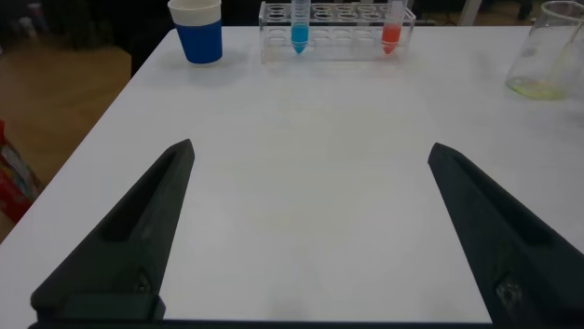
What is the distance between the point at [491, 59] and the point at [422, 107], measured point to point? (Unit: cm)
22.4cm

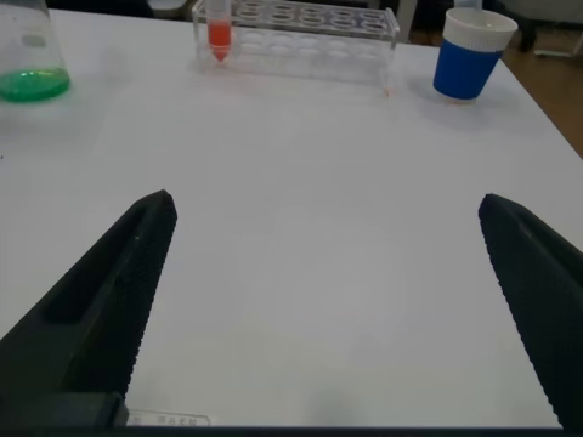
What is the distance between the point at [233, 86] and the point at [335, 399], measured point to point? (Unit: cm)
37.7cm

